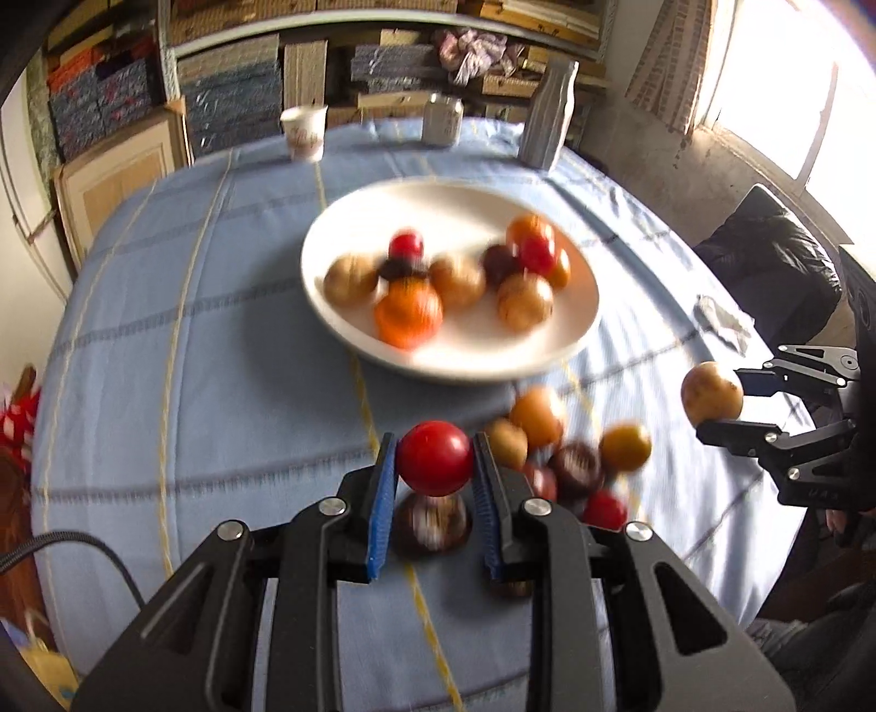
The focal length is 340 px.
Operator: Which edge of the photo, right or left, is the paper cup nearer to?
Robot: left
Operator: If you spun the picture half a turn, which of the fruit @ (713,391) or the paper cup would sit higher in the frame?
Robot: the fruit
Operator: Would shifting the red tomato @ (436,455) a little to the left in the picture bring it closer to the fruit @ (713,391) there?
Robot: no
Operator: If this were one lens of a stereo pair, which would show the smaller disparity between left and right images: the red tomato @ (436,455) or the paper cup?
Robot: the paper cup
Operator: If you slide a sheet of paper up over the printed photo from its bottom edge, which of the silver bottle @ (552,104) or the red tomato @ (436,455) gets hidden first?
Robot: the red tomato
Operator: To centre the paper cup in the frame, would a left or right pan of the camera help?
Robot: left
